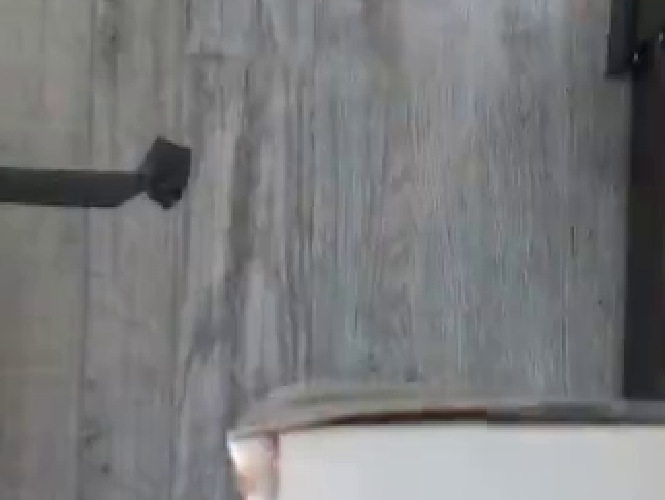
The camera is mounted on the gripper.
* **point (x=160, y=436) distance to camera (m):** 0.628
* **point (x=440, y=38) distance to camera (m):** 0.663
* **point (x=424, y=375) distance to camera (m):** 0.641
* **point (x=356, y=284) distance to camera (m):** 0.644
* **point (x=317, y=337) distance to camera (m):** 0.639
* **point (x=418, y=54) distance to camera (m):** 0.661
